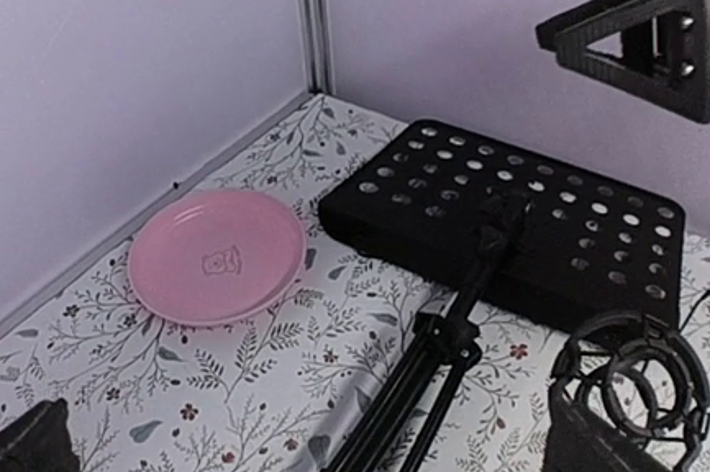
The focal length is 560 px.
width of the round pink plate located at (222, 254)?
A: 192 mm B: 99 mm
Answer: A: 192 mm
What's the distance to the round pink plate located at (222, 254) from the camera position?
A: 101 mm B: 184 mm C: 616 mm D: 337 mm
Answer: C: 616 mm
